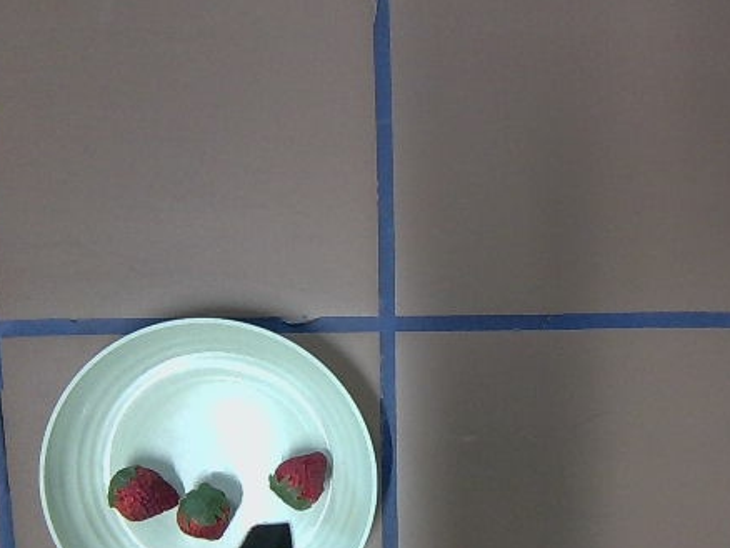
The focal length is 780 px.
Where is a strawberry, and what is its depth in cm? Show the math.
Location: (140, 492)
Edges: (117, 472), (159, 514)
Span in the image = sqrt((159 - 117)^2 + (514 - 472)^2) = 59 px
True span: about 3.5 cm
Depth = focal length * true span / span in the image = 780 * 3.5 / 59 = 46.3 cm
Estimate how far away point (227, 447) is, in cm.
47.6
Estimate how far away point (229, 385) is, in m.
0.470
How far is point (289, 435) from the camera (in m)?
0.476
